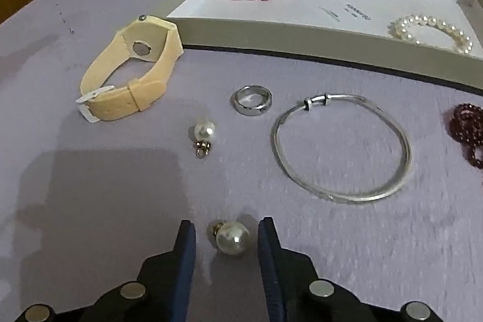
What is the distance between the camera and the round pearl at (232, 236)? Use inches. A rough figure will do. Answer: ~5 inches
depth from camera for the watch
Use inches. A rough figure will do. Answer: ~8 inches
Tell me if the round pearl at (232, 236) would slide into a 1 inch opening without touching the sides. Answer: yes
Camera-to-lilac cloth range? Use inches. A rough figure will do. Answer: ~6 inches
